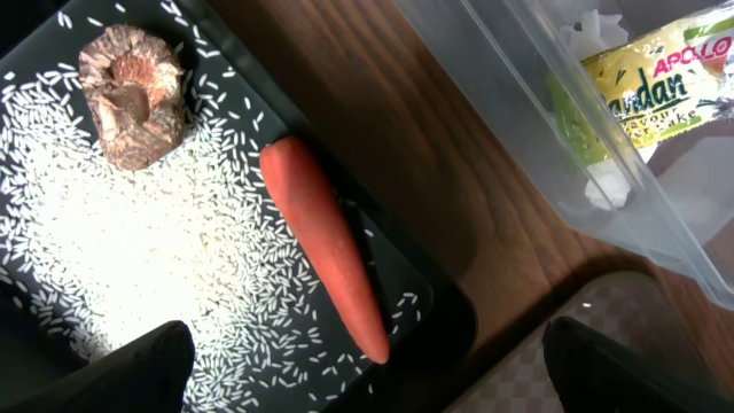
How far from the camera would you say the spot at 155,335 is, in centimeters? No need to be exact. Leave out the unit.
8
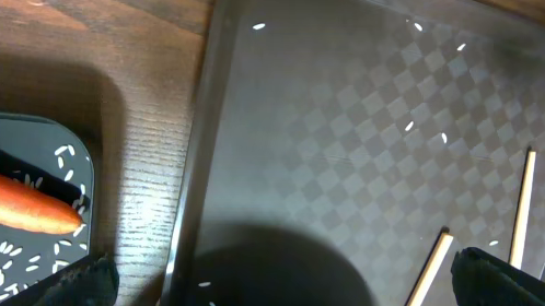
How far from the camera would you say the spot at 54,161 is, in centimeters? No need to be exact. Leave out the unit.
20
